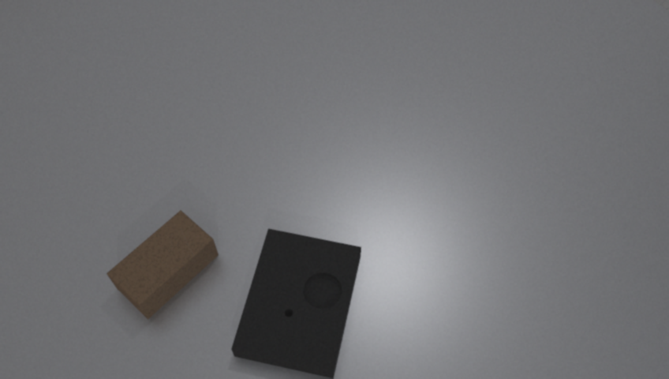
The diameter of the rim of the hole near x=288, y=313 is 0.5 cm.
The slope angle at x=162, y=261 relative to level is 0 deg.
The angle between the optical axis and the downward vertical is 31 deg.
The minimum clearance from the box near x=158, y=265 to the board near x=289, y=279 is 3.1 cm.
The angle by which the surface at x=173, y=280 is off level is 90 deg.
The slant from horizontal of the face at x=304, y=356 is 0 deg.
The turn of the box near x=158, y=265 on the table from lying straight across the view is 48 deg.
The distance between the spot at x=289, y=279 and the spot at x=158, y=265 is 8.4 cm.
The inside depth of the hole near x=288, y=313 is 0.8 cm.
